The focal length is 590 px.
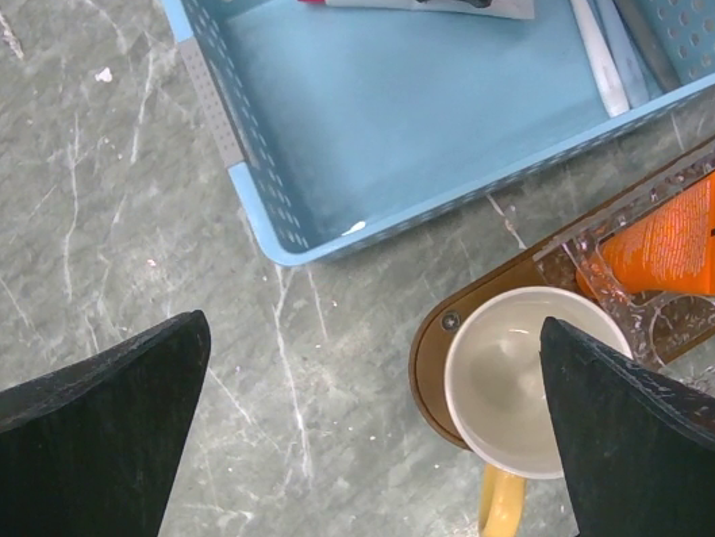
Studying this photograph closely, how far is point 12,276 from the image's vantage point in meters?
0.418

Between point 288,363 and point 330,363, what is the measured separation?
0.028 m

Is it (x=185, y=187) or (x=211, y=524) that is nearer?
(x=211, y=524)

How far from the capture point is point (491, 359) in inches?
13.43

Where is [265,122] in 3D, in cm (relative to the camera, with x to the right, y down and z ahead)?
(-6.2, -10.1, 40.6)

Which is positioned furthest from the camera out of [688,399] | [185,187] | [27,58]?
[27,58]

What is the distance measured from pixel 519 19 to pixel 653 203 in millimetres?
189

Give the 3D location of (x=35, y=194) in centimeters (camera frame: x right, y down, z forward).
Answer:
(-22.6, -5.2, 42.4)

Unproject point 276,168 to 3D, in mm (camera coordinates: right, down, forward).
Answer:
(-52, -66, 388)

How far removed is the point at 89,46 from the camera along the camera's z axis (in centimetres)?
43.1

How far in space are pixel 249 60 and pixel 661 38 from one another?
278 mm

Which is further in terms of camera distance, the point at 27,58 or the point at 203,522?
the point at 27,58

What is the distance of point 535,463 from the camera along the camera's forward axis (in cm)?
24.7

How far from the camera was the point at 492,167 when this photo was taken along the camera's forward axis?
380 mm

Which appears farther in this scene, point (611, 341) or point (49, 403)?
point (611, 341)

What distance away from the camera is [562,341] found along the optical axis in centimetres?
12.8

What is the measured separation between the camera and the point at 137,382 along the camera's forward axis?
0.113 m

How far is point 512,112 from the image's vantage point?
1.257 feet

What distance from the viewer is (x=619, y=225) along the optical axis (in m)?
0.266

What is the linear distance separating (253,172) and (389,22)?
16.2 centimetres

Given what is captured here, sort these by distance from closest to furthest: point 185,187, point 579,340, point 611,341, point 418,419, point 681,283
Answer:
point 579,340
point 681,283
point 611,341
point 418,419
point 185,187

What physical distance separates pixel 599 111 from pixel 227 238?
263 millimetres
